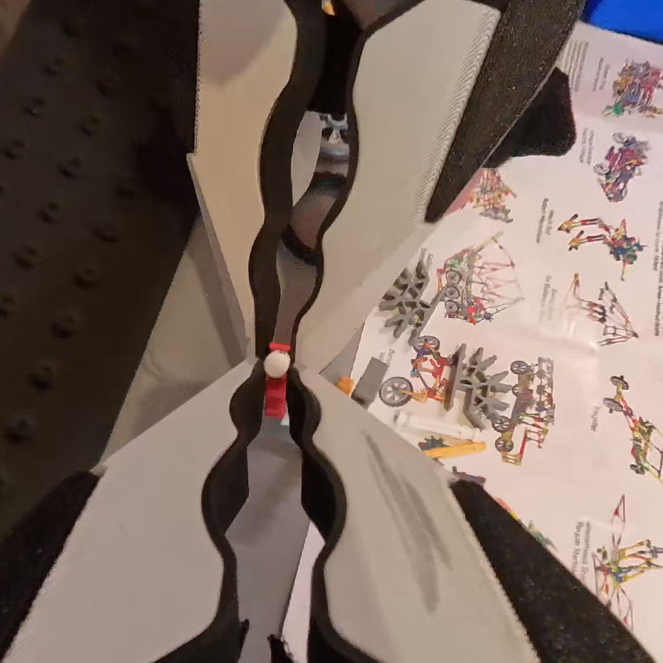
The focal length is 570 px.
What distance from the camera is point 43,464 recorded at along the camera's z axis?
0.625ft

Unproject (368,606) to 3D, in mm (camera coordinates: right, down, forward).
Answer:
(5, 36, 69)

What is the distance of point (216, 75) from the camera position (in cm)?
14.4

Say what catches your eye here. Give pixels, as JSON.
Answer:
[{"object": "red connector", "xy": [273, 398]}]

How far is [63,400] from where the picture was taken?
201 mm

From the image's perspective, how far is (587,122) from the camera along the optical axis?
319 millimetres

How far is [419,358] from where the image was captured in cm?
25.2

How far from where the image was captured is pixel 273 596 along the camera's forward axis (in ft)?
0.661

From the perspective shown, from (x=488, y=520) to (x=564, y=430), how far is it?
17.5cm

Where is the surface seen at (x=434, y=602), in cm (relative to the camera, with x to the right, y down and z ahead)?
(1.3, 3.6, 7.1)

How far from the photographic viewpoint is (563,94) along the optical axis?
173 mm

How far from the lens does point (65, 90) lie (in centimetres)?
25.2
